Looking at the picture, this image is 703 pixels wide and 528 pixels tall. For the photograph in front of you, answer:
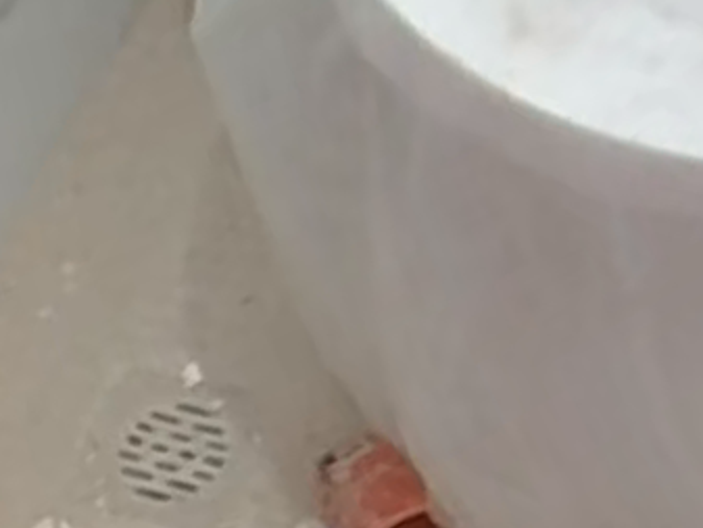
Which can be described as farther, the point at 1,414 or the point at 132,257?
the point at 132,257

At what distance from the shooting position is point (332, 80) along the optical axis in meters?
0.56

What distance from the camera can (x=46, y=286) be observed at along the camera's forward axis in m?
0.94

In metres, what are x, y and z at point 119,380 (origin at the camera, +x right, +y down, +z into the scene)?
(-0.148, 0.075, 0.891)

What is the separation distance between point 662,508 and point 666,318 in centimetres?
14.6

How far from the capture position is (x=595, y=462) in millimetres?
606

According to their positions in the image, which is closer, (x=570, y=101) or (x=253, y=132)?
(x=570, y=101)

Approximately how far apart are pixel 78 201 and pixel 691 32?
593 mm

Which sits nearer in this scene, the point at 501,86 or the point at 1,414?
the point at 501,86

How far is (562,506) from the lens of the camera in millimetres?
649

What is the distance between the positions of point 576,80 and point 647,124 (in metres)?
0.03

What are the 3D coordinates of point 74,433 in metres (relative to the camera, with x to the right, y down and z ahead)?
(-0.171, 0.104, 0.864)

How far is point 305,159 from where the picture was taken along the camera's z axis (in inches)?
24.63

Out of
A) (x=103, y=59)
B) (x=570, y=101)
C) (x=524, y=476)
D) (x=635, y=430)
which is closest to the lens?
(x=570, y=101)

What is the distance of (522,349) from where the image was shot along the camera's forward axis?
0.56 m

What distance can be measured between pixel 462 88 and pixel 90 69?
0.61 m

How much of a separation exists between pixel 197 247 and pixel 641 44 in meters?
0.53

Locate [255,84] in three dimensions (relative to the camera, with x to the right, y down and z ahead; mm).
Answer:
(-45, -85, 642)

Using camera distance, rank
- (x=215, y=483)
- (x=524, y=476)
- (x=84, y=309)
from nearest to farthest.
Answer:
(x=524, y=476) < (x=215, y=483) < (x=84, y=309)

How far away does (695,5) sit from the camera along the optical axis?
48.6 centimetres

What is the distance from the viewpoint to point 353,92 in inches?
21.32

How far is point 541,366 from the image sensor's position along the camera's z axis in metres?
0.56

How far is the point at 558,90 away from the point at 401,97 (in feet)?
0.24
